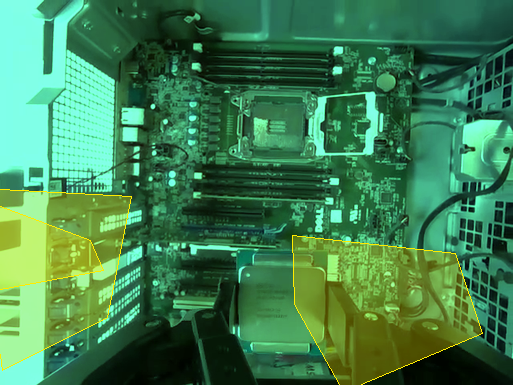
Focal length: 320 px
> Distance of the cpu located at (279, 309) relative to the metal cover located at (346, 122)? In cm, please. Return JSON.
{"answer_cm": 24.6}
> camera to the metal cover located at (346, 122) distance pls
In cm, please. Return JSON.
{"answer_cm": 34.2}
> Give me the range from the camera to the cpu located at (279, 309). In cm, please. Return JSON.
{"answer_cm": 15.6}
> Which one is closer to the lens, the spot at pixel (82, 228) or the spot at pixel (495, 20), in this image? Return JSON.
{"answer": "spot at pixel (82, 228)"}
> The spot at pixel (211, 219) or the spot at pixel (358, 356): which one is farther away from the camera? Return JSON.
{"answer": "spot at pixel (211, 219)"}
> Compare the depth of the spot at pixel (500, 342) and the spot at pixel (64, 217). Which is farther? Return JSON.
{"answer": "spot at pixel (500, 342)"}
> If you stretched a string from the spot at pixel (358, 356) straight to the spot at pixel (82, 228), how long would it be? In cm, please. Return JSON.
{"answer_cm": 22.9}
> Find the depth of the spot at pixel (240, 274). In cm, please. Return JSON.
{"answer_cm": 15.7}
